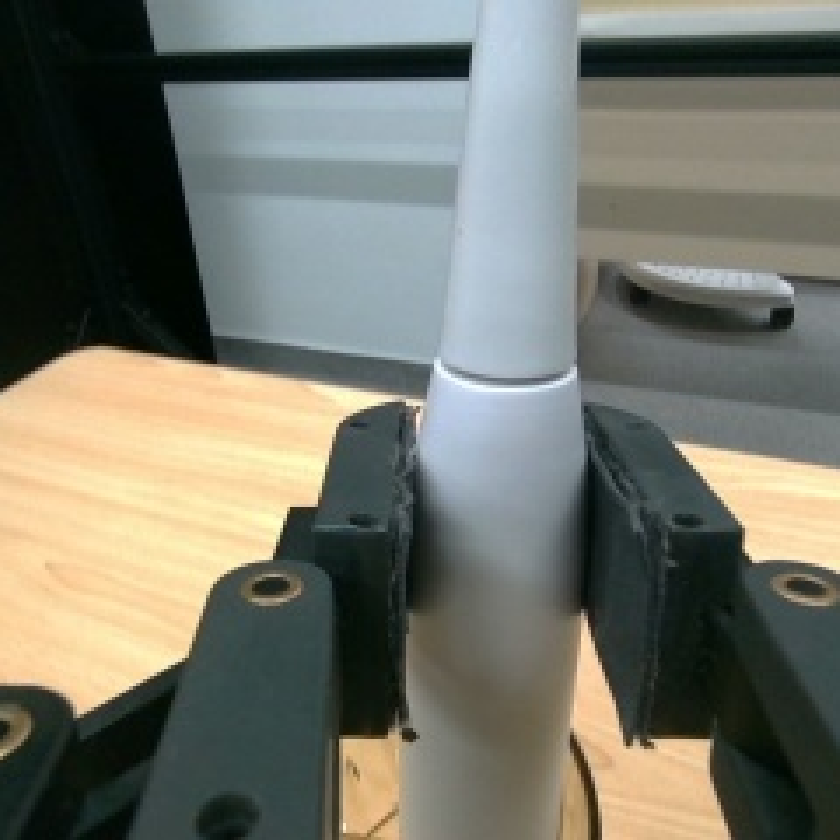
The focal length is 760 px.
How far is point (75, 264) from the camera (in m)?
1.370
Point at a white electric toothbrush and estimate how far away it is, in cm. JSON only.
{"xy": [495, 575], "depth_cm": 9.2}
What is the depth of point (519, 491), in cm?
8.9
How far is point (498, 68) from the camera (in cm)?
8.1
